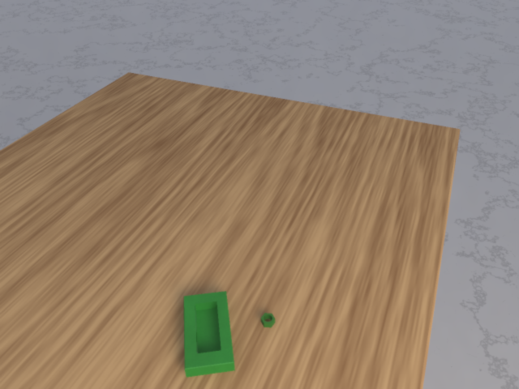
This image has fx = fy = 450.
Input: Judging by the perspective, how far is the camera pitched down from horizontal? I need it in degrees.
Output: 37 degrees
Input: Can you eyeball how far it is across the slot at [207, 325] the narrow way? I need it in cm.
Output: 1.7 cm
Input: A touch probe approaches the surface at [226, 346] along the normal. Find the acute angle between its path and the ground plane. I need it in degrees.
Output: 90 degrees
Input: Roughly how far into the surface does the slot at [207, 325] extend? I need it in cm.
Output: 0.8 cm
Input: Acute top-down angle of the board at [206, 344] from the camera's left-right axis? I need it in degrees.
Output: 82 degrees
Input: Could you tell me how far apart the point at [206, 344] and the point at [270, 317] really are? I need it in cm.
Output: 5.3 cm
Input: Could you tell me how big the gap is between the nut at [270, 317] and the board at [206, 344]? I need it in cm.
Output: 2.4 cm
